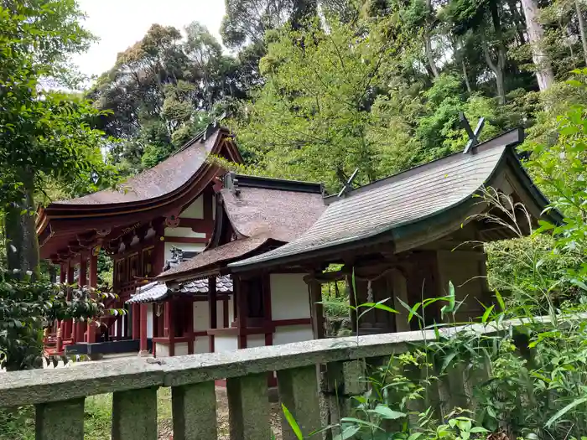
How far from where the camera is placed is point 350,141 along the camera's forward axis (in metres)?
13.6

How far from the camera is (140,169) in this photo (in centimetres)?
3161

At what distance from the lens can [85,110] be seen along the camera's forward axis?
373 centimetres

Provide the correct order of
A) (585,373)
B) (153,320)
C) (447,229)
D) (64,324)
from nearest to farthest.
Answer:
1. (585,373)
2. (447,229)
3. (153,320)
4. (64,324)

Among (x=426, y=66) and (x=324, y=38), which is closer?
(x=324, y=38)

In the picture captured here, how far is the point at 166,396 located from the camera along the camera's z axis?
700 cm

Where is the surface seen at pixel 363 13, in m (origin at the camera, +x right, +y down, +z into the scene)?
(4.06, -11.95, 24.48)

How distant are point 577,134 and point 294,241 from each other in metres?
4.01

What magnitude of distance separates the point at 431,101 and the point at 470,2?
238 inches

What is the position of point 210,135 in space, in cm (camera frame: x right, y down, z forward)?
(-286, -293, 1463)

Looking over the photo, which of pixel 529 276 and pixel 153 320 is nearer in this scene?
pixel 529 276

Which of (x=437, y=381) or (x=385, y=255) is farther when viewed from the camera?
(x=385, y=255)

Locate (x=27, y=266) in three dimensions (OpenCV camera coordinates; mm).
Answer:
(-3044, 527, 4832)

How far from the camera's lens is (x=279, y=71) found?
1515cm

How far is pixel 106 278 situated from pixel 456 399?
25.3m

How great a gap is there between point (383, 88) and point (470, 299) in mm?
20602

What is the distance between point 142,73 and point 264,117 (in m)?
28.7

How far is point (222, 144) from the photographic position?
14.4 m

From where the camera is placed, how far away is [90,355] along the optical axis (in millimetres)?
12836

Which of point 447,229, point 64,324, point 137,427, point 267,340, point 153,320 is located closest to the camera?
point 137,427

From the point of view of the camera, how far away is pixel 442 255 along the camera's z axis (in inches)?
187

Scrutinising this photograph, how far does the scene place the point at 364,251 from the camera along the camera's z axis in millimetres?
4434

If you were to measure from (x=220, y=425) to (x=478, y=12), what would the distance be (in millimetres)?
24341
